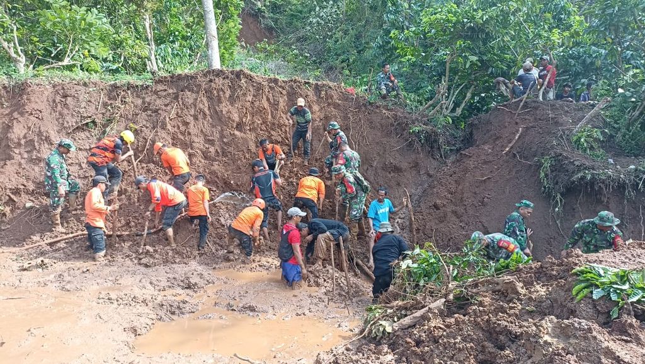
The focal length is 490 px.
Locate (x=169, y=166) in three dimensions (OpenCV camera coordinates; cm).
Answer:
(-300, -31, 955)

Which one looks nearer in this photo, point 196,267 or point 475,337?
point 475,337

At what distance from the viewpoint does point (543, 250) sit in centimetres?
929

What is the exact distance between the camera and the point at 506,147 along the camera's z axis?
35.1 feet

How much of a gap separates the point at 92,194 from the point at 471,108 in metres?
9.43

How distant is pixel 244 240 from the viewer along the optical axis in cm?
866

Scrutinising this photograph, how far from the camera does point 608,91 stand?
1109 centimetres

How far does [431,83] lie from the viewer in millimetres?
13312

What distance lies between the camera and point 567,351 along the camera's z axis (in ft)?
14.1

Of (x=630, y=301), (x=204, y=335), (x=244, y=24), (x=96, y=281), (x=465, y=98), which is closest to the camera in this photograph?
(x=630, y=301)

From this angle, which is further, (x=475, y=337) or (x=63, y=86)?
(x=63, y=86)

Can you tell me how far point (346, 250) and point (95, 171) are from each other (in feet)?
16.4

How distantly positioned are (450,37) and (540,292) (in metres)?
8.34

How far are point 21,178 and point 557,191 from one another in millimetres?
10540

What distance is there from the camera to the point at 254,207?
28.3ft

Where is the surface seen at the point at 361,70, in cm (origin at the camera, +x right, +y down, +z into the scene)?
(127, -359, 1570)

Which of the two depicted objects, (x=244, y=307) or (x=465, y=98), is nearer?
(x=244, y=307)

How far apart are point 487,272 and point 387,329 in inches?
63.7

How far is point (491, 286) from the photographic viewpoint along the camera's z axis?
5.41 m

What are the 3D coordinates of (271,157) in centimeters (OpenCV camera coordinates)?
(-110, -53, 1054)

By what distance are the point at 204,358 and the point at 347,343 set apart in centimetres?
169

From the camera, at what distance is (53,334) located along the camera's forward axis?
5977 millimetres

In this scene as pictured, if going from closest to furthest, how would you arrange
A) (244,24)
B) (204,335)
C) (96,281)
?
1. (204,335)
2. (96,281)
3. (244,24)
